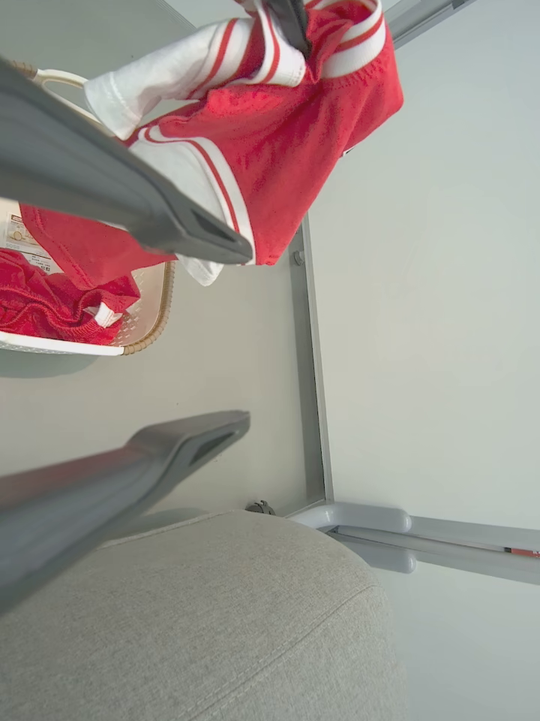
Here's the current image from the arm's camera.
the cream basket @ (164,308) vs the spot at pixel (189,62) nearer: The spot at pixel (189,62).
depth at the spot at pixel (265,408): 77.6cm.
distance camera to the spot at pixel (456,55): 63.9cm.
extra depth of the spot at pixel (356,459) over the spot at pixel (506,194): 16.8cm.
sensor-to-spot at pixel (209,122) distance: 18.1cm.
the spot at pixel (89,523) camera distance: 6.4cm.
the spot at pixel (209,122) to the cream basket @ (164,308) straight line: 28.1cm.
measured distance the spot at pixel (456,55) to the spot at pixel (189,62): 76.4cm.
